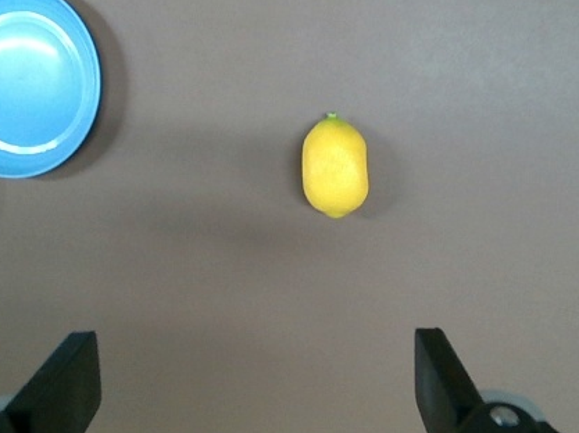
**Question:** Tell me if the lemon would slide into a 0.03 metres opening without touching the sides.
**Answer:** No

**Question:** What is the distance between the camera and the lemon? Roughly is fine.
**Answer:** Approximately 0.45 metres.

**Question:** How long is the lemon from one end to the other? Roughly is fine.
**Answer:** 0.09 metres.

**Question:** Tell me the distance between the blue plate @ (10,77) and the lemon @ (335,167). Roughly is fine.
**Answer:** Approximately 0.35 metres.

